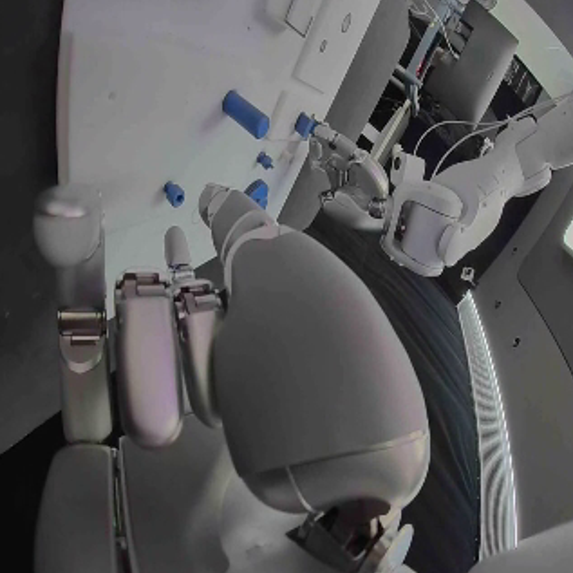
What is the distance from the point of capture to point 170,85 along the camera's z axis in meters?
0.111

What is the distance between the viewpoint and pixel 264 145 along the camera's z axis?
0.268 meters

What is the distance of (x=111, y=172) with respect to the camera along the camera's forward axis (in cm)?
11.1

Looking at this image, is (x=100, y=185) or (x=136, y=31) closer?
(x=136, y=31)

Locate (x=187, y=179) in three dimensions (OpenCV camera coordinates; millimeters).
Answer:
(-79, -69, 177)

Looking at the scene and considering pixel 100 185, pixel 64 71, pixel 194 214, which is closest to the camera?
pixel 64 71

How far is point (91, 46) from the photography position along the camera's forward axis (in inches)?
2.41

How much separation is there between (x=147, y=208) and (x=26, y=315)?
0.409 feet

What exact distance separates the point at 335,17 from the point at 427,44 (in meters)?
1.368

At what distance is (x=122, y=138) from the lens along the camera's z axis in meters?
0.104

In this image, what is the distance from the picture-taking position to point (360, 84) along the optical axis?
0.433 meters

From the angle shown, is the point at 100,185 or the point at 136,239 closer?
the point at 100,185

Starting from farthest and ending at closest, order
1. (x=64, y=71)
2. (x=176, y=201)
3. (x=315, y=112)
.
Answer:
(x=315, y=112)
(x=176, y=201)
(x=64, y=71)

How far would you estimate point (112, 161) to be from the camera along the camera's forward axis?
10.7 cm

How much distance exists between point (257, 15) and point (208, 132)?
8.6 cm

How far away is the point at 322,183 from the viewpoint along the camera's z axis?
2.167ft

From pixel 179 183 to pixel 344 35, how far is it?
26.0cm

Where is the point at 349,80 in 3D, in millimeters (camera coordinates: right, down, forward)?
(126, -293, 375)

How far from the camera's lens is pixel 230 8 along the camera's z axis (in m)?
0.116

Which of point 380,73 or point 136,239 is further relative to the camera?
point 380,73

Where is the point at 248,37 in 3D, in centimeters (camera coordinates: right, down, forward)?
(-2.3, -15.2, 14.5)

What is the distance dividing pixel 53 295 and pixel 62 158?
0.348ft

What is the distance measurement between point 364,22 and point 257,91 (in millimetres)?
226
